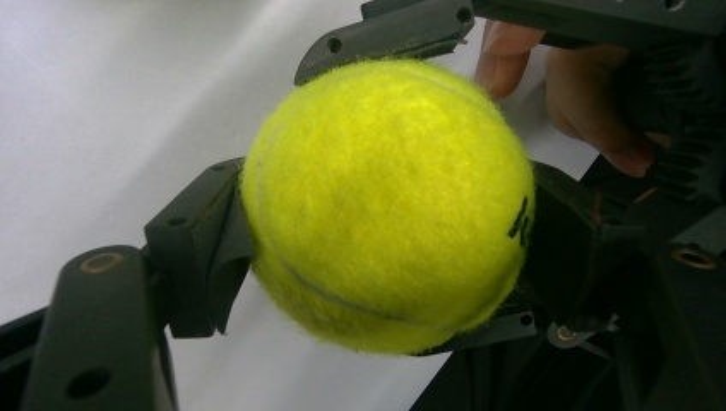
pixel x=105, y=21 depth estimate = 5.3 inches
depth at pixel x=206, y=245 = 3.0 inches
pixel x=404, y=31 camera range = 3.3 inches
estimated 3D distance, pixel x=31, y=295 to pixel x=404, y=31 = 6.5 inches
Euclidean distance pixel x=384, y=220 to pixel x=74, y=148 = 5.4 inches
